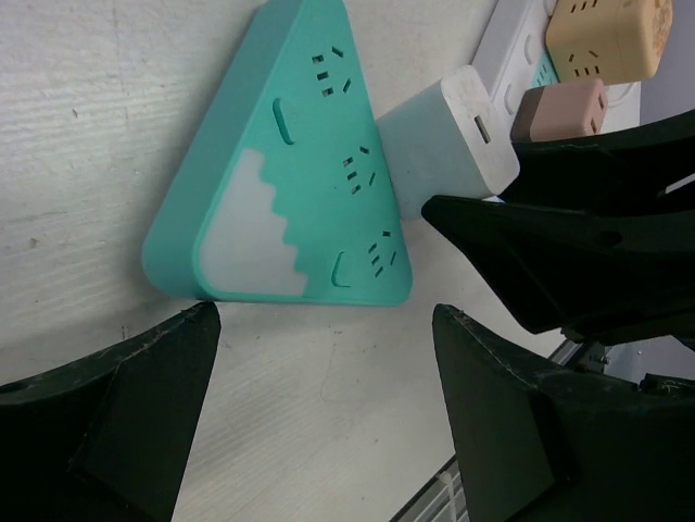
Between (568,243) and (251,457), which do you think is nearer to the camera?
(568,243)

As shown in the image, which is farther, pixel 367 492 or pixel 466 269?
pixel 466 269

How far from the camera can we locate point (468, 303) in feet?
1.078

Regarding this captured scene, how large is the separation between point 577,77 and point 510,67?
74 mm

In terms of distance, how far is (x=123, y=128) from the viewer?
0.506ft

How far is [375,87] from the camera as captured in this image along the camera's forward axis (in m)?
0.235

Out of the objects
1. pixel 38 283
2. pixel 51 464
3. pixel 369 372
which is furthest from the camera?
pixel 369 372

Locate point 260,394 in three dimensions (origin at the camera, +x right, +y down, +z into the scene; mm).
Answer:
(-39, 64, 210)

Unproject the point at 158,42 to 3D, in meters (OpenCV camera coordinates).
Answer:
(-0.068, -0.083, 0.158)

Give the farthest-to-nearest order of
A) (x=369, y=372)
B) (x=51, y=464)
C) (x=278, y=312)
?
(x=369, y=372) → (x=278, y=312) → (x=51, y=464)

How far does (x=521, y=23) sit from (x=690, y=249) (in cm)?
21.3

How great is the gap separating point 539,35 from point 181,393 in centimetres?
31.7

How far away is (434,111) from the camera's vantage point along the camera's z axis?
0.569 ft

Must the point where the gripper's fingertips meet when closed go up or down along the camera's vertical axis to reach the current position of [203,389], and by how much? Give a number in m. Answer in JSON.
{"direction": "down", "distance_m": 0.023}

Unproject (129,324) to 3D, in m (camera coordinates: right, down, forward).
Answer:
(-0.081, 0.023, 0.165)

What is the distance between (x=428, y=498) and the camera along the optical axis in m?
0.323

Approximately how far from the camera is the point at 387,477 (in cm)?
28.8

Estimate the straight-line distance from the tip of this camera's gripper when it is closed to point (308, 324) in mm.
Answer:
78

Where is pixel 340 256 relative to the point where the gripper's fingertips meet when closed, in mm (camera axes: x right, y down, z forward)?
(6, -20, 28)

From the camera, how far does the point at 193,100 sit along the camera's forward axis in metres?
0.170

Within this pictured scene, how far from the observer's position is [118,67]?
0.494 ft

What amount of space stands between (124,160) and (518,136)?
23.6 cm

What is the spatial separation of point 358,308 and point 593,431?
196 millimetres

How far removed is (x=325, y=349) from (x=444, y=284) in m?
0.112

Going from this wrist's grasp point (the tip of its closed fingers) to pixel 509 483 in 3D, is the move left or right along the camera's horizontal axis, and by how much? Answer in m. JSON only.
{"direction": "right", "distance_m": 0.038}

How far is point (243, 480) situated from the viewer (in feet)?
0.687

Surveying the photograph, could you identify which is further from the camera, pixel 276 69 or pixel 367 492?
pixel 367 492
